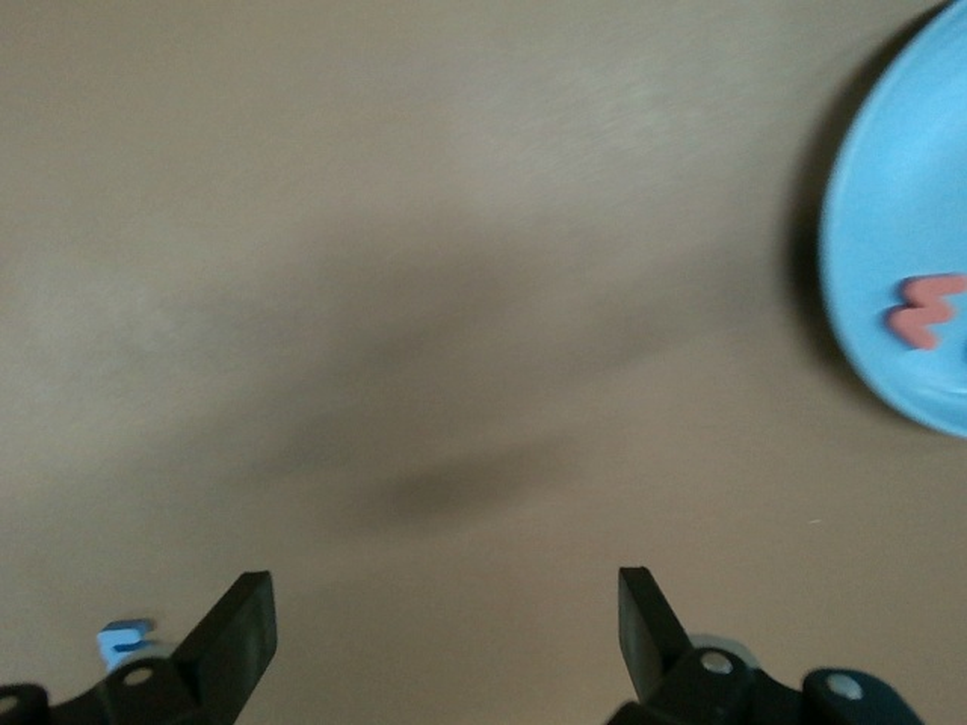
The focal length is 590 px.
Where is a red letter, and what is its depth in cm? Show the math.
Position in the image: (925, 308)
Opposite edges: (904, 342), (940, 275)
Size in pixels = √((940 − 904)² + (342 − 275)²) = 76 px
Real size ≈ 3.2 cm
Depth = focal length × real size ÷ size in pixels = 590 × 3.2 ÷ 76 = 24.8 cm
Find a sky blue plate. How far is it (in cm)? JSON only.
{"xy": [908, 197], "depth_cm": 25.1}
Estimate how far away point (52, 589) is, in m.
0.320
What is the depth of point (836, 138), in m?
0.250
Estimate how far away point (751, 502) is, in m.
0.296
